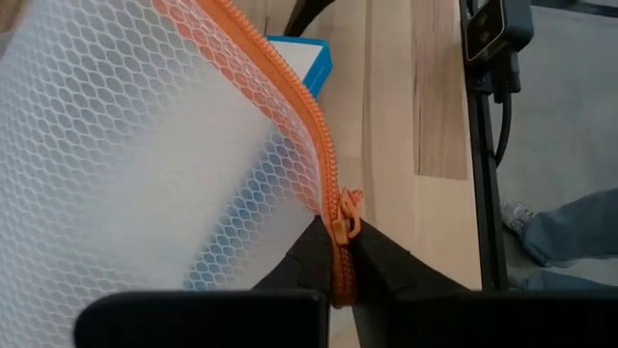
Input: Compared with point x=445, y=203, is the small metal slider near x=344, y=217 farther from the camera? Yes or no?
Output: no
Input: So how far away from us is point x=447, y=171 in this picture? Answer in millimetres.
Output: 253 millimetres
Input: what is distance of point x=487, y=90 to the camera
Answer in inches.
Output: 10.9 inches
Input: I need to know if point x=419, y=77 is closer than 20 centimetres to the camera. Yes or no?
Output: no
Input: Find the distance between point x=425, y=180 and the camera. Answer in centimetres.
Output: 24.8 centimetres
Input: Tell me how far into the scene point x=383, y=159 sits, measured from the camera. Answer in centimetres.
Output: 25.0 centimetres
